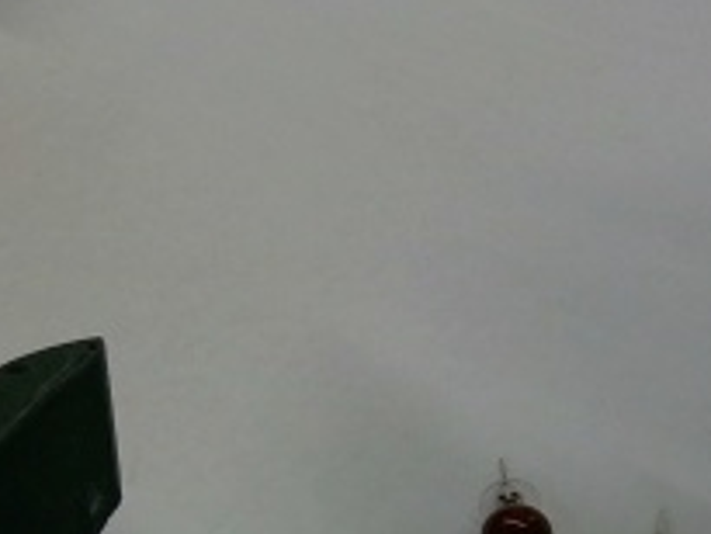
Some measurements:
the surface at (84, 143) depth value (inches): 8.9
estimated 3D distance, the surface at (636, 12) to the surface at (688, 126) (inches): 1.9
Distance (the surface at (84, 143), the surface at (556, 390)) (inches): 6.1
closest to lens, the surface at (227, 324) or the surface at (407, 102): surface at (227, 324)
the surface at (636, 12) depth from viewpoint (inches): 8.1
the surface at (639, 331) depth from viewpoint (inches): 5.6
front-most of the surface at (556, 390), the surface at (688, 126): surface at (556, 390)
estimated 3D distance, the surface at (227, 324) to the surface at (407, 102) (inches): 3.1
